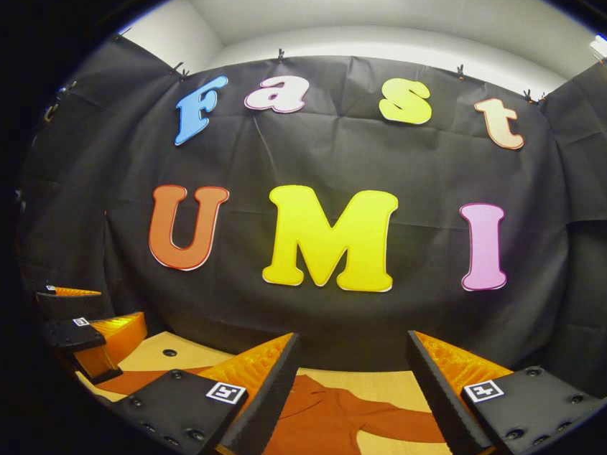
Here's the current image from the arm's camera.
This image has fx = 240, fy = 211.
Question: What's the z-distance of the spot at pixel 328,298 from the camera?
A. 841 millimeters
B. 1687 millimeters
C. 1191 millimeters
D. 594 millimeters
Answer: D

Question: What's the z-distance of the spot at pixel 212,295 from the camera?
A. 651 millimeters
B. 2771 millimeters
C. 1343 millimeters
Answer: A

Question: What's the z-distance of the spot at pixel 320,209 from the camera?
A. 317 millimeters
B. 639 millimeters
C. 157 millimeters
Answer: B

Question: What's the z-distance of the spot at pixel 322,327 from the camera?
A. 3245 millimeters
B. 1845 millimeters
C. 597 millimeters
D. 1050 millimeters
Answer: C

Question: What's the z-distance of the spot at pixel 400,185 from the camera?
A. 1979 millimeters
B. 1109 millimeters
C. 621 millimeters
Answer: C

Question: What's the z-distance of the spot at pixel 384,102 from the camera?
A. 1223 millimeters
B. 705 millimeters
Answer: B

